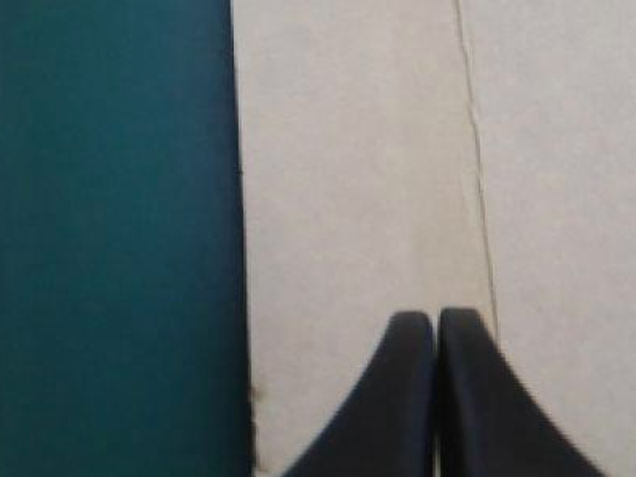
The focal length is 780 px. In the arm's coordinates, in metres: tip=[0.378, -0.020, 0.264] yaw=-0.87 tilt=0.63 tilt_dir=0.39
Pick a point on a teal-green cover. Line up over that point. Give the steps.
Teal-green cover: at (89, 431)
Where the gripper would land: (331, 358)
Error right in the picture ~ -0.083 m
Error up in the picture ~ -0.021 m
Picture right, in the arm's axes = (cos(yaw), sin(yaw)) = (cos(-0.87), sin(-0.87)) = (0.645, -0.764)
Picture up, in the arm's axes = (-sin(yaw), cos(yaw)) = (0.764, 0.645)
Move = error right * picture right + error up * picture up = -0.083 * (0.645, -0.764) + (-0.021) * (0.764, 0.645) = (-0.070, 0.050) m
New position = tip + move = (0.378, -0.020) + (-0.070, 0.050) = (0.308, 0.030) m
Length of the move = sqrt((-0.070)**2 + 0.050**2) = 0.086 m
Lined up before moving (within 0.02 m)? 0.086 >= 0.02, so no
